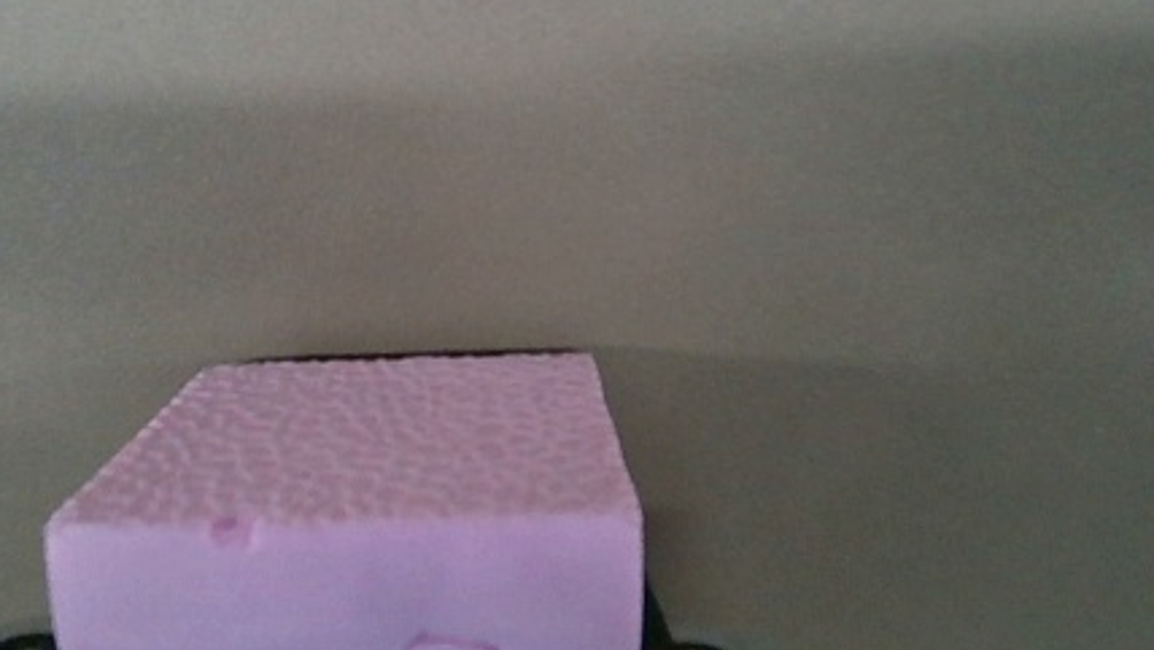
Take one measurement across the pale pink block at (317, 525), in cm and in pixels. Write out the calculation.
True span: about 5.7 cm
Edges: (49, 525), (640, 525)
Apparent span = 640 - 49 = 591 px
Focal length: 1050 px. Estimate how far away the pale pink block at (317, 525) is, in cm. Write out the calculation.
Depth = focal length * true span / apparent span = 1050 * 5.7 / 591 = 10.1 cm
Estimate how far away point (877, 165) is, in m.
0.156
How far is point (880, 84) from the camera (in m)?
0.153
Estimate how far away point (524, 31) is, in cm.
15.3
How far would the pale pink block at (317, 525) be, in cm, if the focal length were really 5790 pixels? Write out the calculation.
Depth = focal length * true span / apparent span = 5790 * 5.7 / 591 = 55.8 cm
